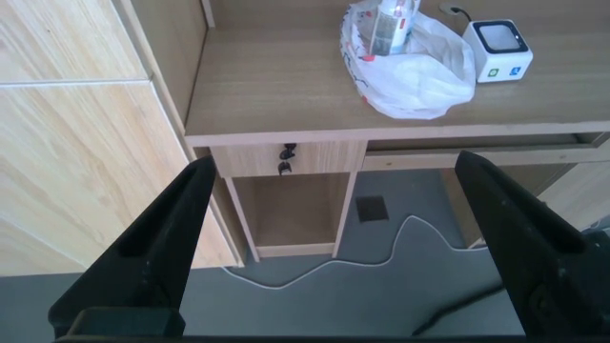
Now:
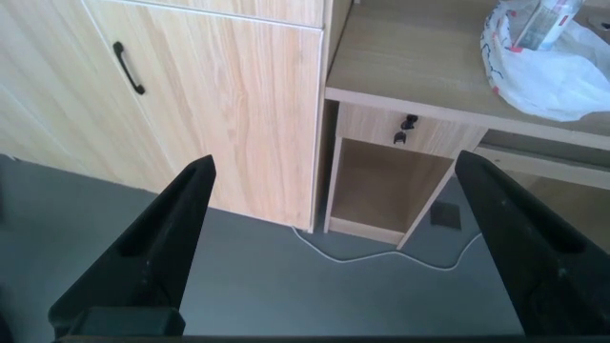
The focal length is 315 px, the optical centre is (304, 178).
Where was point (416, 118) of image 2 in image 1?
[294, 145]
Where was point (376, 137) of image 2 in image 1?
[262, 170]
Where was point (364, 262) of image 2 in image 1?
[303, 281]
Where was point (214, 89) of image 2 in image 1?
[58, 162]
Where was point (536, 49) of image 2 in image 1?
[387, 53]
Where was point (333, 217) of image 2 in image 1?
[259, 247]
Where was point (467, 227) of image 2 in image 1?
[394, 214]
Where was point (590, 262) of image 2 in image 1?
on the gripper
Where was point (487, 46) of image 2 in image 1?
[346, 55]
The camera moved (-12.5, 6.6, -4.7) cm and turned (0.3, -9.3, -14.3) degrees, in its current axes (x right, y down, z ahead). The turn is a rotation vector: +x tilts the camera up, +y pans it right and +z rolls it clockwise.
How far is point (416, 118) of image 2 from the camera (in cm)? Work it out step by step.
Same point in image 1: (294, 145)
Lens distortion: small
Corrected for the turn = (294, 145) rotated by (-0.3, 9.3, 14.3) degrees = (353, 151)
Parallax in x = 353 − 416 = -63 px
Pixels from centre = 353 − 304 = 49 px
Depth = (focal length × move right − pixels from centre × move ahead) / parallax = (315 × (-12.5) − 49 × (-4.7)) / (-63) = (-3937.5 − (-230.3)) / (-63) = -3707.2 / (-63) = 58.8 cm
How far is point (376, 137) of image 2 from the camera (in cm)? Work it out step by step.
Same point in image 1: (262, 170)
Lens distortion: small
Corrected for the turn = (262, 170) rotated by (-0.3, 9.3, 14.3) degrees = (316, 168)
Parallax in x = 316 − 376 = -60 px
Pixels from centre = 316 − 304 = 12 px
Depth = (focal length × move right − pixels from centre × move ahead) / parallax = (315 × (-12.5) − 12 × (-4.7)) / (-60) = (-3937.5 − (-56.4)) / (-60) = -3881.1 / (-60) = 64.7 cm
